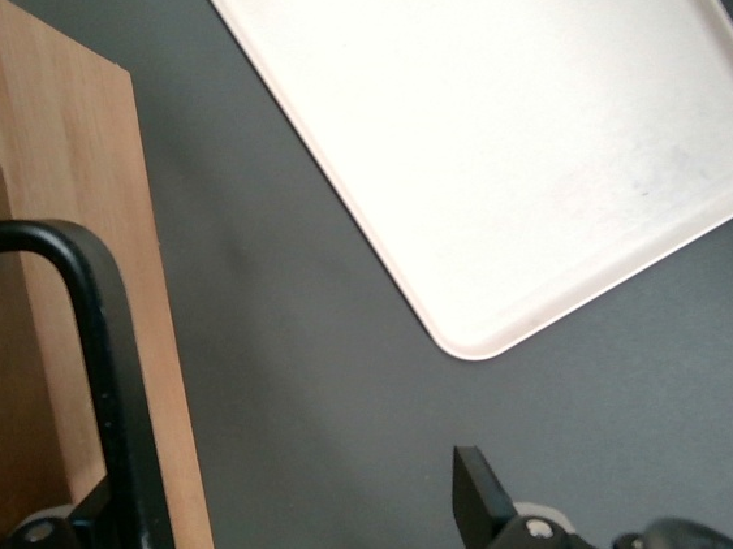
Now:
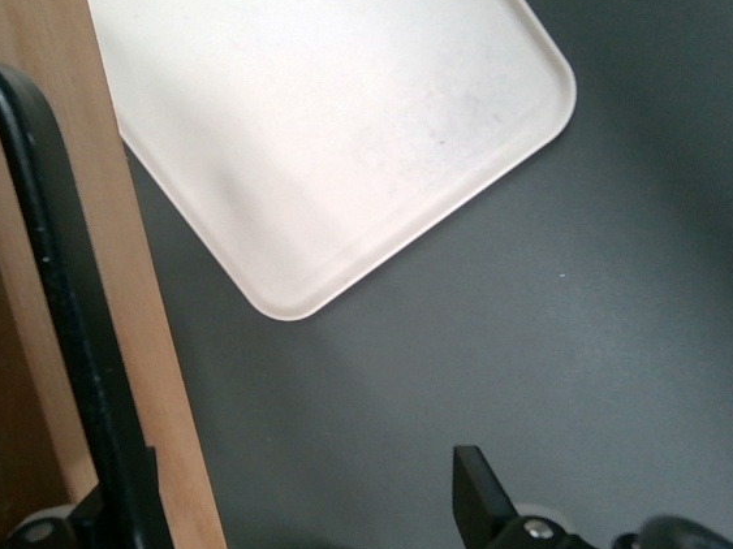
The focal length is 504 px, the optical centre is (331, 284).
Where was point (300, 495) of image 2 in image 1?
[456, 538]
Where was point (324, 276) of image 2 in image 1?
[511, 318]
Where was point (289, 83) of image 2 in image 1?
[497, 126]
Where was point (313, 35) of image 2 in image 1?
[526, 81]
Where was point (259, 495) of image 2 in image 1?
[413, 536]
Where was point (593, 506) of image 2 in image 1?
out of view
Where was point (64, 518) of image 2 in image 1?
on the gripper
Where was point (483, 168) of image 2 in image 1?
[684, 221]
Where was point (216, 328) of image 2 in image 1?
[390, 363]
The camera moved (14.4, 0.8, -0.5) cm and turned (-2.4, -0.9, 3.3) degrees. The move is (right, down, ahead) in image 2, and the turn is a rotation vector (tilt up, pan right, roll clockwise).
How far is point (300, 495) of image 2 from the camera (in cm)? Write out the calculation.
Match in image 1: (456, 538)
Lens distortion: small
Corrected for the turn = (456, 538) rotated by (2.4, 0.9, -3.3) degrees = (476, 505)
Disparity in x = 476 - 300 = 176 px
Pixels from centre = 476 - 331 = 145 px
Depth = (focal length * move right - pixels from centre * move ahead) / disparity = (504 * 14.4 - 145 * (-0.5)) / 176 = (7257.6 - (-72.5)) / 176 = 7330.1 / 176 = 41.6 cm
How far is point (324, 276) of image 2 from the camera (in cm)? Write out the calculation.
Match in image 1: (511, 318)
Lens distortion: small
Corrected for the turn = (511, 318) rotated by (2.4, 0.9, -3.3) degrees = (521, 286)
Disparity in x = 521 - 324 = 197 px
Pixels from centre = 521 - 331 = 190 px
Depth = (focal length * move right - pixels from centre * move ahead) / disparity = (504 * 14.4 - 190 * (-0.5)) / 197 = (7257.6 - (-95)) / 197 = 7352.6 / 197 = 37.3 cm
